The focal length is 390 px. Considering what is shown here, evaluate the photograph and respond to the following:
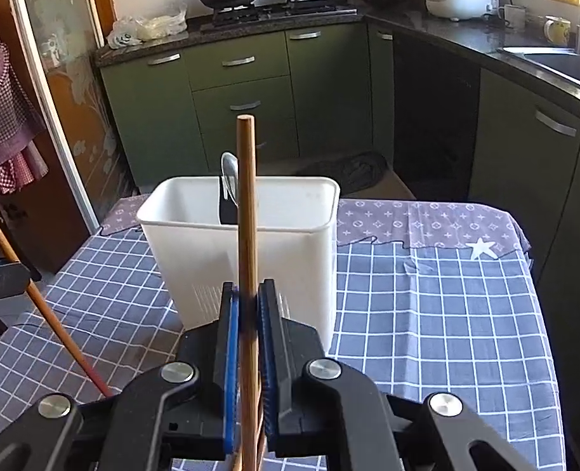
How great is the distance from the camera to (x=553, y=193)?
76.0 cm

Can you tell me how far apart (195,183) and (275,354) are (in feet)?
0.82

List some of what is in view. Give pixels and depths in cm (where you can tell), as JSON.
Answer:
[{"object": "lighter wooden chopstick", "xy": [246, 201]}, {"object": "basket", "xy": [289, 240], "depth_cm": 24.9}]

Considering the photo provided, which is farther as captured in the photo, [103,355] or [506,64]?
[506,64]

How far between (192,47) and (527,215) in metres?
1.48

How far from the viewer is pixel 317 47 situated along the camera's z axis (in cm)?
166.2

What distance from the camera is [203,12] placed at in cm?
190.9

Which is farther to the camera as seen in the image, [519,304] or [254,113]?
[254,113]

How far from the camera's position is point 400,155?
5.627 feet

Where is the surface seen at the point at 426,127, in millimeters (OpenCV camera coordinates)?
(524, -394, 1373)

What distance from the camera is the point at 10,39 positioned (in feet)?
2.95

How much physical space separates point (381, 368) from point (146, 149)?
1.78 meters

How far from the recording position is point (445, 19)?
1.36 meters

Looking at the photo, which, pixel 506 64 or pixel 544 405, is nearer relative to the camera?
pixel 544 405

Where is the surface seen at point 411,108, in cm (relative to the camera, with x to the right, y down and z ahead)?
(49.8, -49.6, 145.9)

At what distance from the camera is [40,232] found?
141.6cm

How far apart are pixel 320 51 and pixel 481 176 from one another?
1.00 m

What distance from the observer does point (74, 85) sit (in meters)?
1.31
